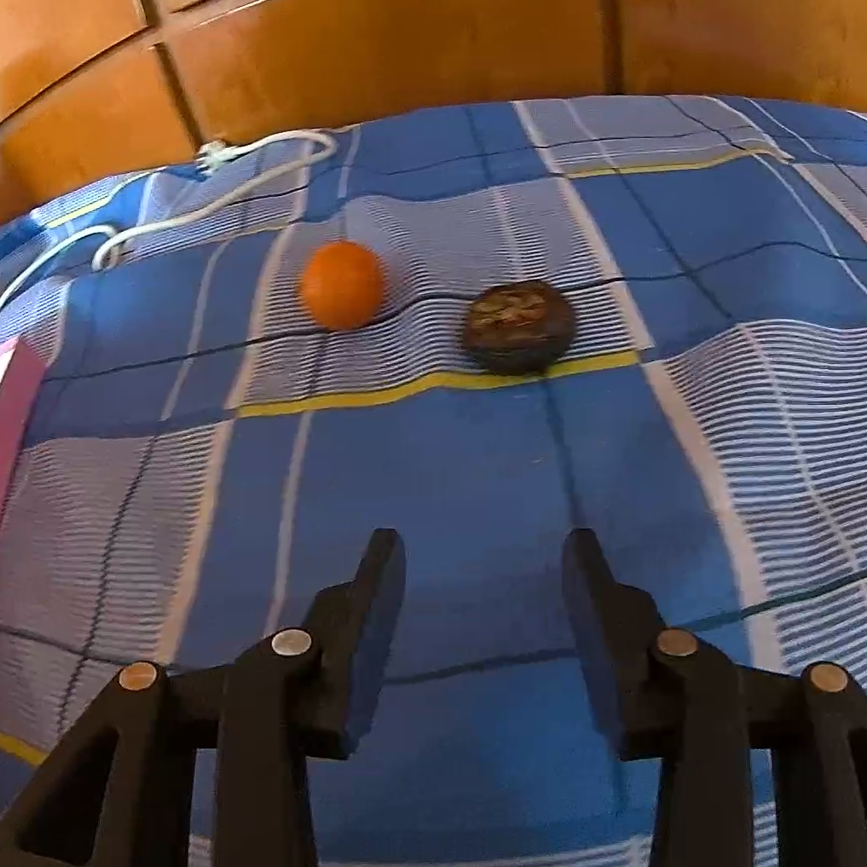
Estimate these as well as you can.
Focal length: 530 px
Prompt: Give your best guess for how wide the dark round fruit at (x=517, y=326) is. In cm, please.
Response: Roughly 4.3 cm.

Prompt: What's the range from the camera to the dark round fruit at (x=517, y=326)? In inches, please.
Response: Roughly 7.3 in.

